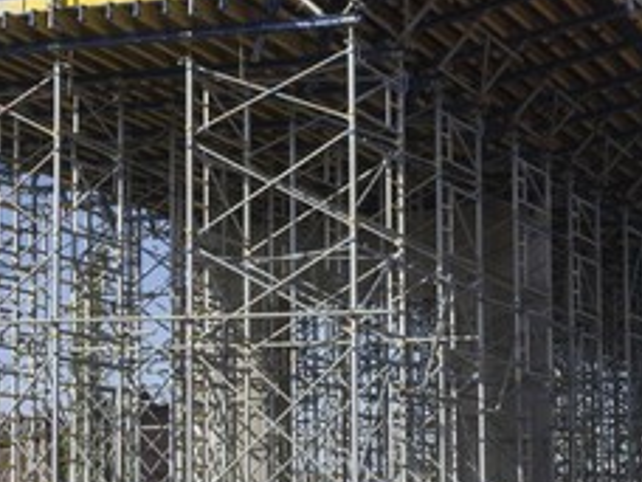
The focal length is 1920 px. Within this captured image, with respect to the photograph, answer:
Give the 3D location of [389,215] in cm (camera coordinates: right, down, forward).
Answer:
(93, -34, 2576)

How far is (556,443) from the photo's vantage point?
1345 inches

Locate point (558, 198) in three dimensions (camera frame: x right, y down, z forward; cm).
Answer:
(427, -76, 3424)

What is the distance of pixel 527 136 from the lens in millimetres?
30364

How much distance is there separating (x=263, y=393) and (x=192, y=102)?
17.6 feet

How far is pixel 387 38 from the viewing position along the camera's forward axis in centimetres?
2561

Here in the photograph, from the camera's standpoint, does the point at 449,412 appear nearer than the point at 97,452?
Yes

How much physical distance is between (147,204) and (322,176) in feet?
13.7

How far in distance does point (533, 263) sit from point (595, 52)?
16.7 ft

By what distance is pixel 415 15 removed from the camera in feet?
82.1

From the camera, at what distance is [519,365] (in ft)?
93.8

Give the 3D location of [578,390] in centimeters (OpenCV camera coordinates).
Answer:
(456, 264, 3381)

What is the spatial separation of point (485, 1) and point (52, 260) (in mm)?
7051

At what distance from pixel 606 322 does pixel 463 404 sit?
1467cm

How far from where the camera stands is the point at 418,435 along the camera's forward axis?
2693 centimetres

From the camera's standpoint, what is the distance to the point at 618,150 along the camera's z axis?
32.9 metres

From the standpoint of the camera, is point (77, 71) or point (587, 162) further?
point (587, 162)

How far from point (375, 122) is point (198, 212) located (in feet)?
28.0

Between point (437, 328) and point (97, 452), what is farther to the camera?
point (97, 452)

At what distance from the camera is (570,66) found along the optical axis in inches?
1104

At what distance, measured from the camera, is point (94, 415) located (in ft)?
96.9
